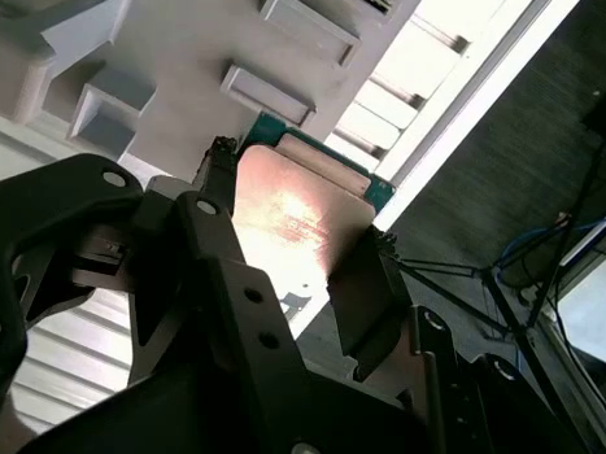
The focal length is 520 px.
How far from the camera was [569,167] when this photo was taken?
128.3 centimetres

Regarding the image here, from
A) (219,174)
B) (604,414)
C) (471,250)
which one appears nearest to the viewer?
(219,174)

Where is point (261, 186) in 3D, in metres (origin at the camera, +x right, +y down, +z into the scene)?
(-0.011, -0.011, 0.141)

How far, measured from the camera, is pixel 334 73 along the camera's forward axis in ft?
1.022

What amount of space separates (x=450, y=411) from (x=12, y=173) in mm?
353

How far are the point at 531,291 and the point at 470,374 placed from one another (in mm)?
1436

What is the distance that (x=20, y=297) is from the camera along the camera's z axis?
0.271ft

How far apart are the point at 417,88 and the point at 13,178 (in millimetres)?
280

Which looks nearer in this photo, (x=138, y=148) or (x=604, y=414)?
(x=138, y=148)

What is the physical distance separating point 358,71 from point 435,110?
5.8 centimetres

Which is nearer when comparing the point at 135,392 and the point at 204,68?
the point at 135,392

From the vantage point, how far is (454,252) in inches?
55.55

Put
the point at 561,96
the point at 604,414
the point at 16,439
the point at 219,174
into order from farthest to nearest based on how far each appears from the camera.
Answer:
1. the point at 561,96
2. the point at 604,414
3. the point at 219,174
4. the point at 16,439

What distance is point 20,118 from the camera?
0.588 feet

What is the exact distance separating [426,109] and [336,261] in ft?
0.683

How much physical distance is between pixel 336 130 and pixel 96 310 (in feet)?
0.802

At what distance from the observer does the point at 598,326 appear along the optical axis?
1372mm

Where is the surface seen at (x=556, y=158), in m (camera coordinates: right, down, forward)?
(0.594, -0.160, 1.270)

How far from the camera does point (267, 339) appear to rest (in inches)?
3.12

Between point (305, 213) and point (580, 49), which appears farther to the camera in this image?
point (580, 49)

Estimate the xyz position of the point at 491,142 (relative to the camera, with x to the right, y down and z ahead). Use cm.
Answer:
(43.6, -19.7, 124.6)

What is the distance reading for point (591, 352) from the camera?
4.667ft

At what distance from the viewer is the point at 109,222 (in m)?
0.097
